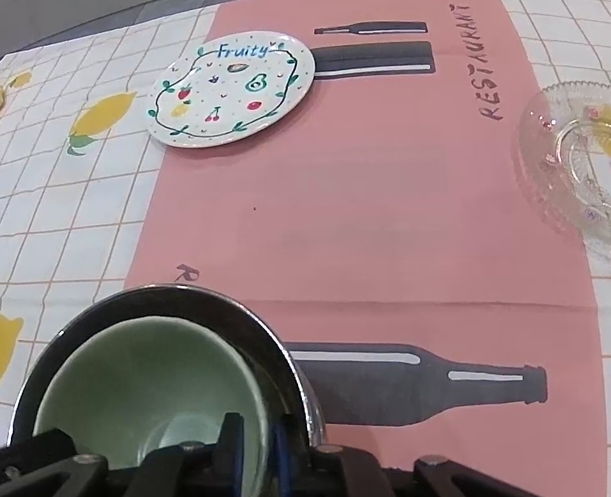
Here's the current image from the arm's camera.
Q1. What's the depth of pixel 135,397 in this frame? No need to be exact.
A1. Around 17 centimeters

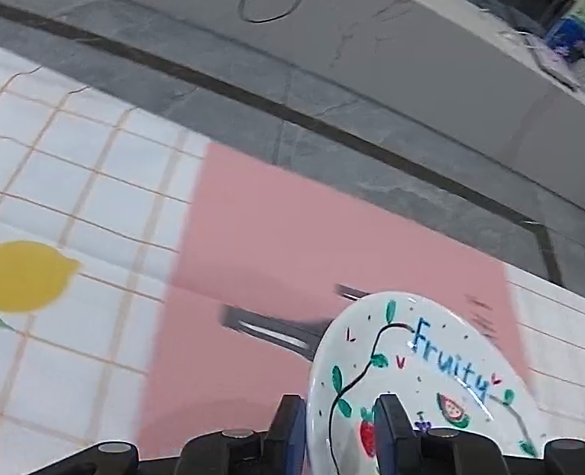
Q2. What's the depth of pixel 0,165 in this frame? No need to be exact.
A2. Around 34 centimeters

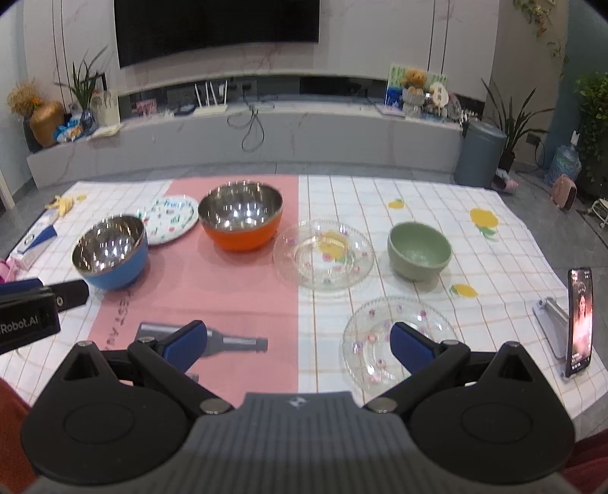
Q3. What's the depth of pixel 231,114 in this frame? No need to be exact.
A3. Around 134 centimeters

